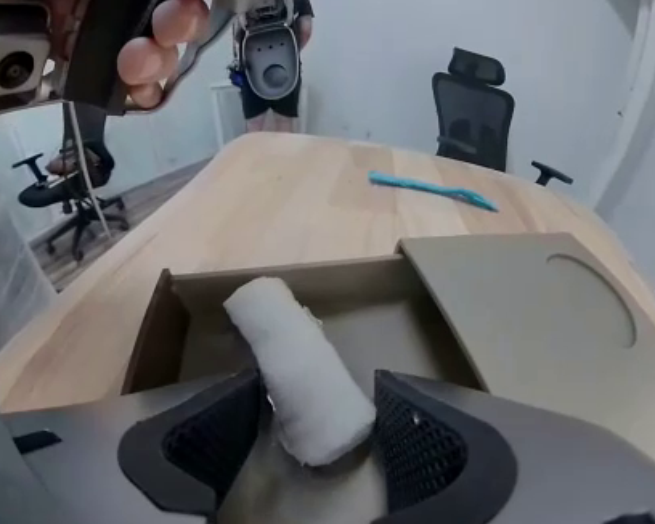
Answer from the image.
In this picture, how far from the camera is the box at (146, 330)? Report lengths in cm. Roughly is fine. 9
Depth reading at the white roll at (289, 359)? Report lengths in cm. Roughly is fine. 9
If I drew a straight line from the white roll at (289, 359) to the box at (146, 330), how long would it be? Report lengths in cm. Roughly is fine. 6
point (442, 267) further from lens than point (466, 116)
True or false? False.
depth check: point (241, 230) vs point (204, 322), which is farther point (241, 230)
